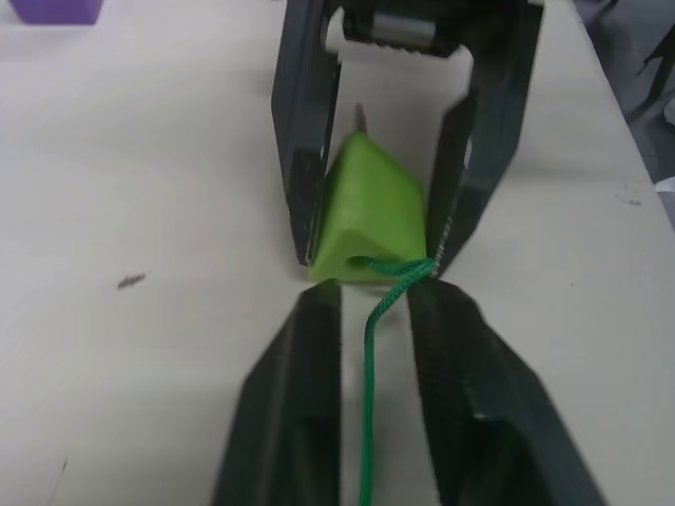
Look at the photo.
Input: What is the depth value of point (365,191) in millimetres? Tell me briefly.
Output: Maybe 100 millimeters.
Input: Along the viewing direction, how far away is point (234,438) in millimetres? Tell me briefly.
Output: Looks like 61 millimeters.
Input: Check whether the distance from the camera to point (285,182) is below 50 millimeters. Answer yes or no.
Output: No.
Input: What distance is point (286,188) from the camera at in millimetres? Tell me briefly.
Output: Estimated at 101 millimeters.
